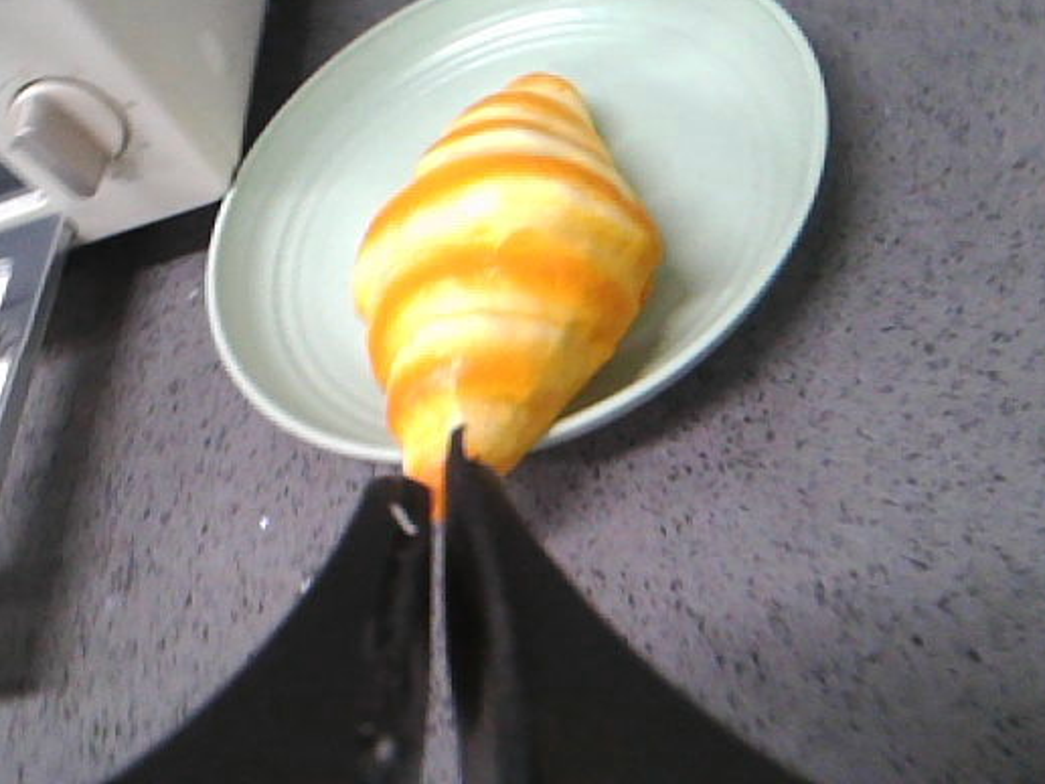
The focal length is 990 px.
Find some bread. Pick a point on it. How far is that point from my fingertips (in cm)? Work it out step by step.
Where the fingertips would meet: at (438, 548), depth ≈ 11.7 cm
Bread: at (505, 264), depth ≈ 23.4 cm
Ahead = object depth - fingertip depth = 23.4 - 11.7 = 11.7 cm
Right of the fingertips ≈ 1.9 cm
Down from the fingertips ≈ -3.4 cm
Straight-line distance = sqrt(ahead^2 + right^2 + down^2) = sqrt(11.7^2 + 1.9^2 + (-3.4)^2) = 12.3 cm
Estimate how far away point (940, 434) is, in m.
0.230
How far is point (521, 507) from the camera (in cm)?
10.1
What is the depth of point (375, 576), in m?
0.091
